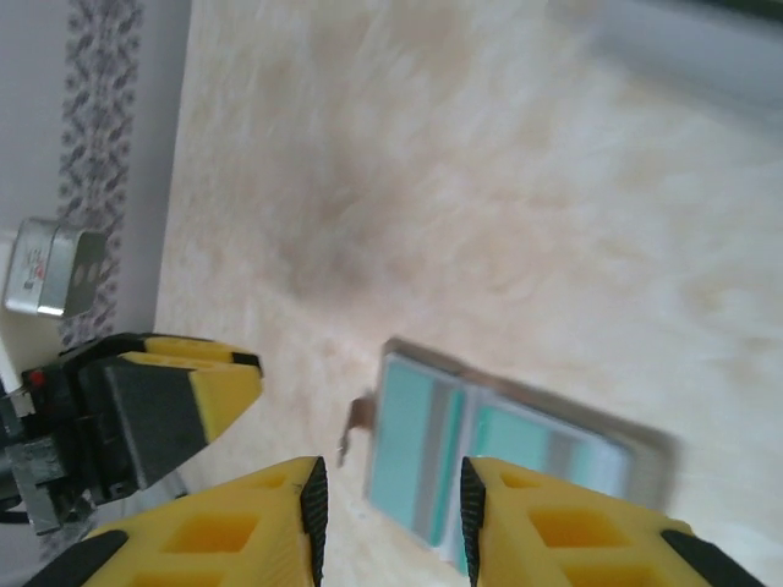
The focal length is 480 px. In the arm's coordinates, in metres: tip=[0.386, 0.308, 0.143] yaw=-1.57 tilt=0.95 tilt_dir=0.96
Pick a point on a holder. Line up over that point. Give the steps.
Holder: at (514, 387)
Where the gripper would land: (653, 400)
Error right in the picture ≈ -0.061 m
Error up in the picture ≈ -0.001 m
Picture right, in the arm's axes = (cos(yaw), sin(yaw)) = (cos(-1.57), sin(-1.57)) = (0.001, -1.000)
Picture up, in the arm's axes = (-sin(yaw), cos(yaw)) = (1.000, 0.001)
Move = error right × picture right + error up × picture up = -0.061 × (0.001, -1.000) + (-0.001) × (1.000, 0.001) = (-0.001, 0.061) m
New position = tip + move = (0.386, 0.308) + (-0.001, 0.061) = (0.385, 0.369) m
Length of the move = √((-0.001)² + 0.061²) = 0.061 m
Lined up before the move (within 0.02 m)? 0.061 ≥ 0.02, so no
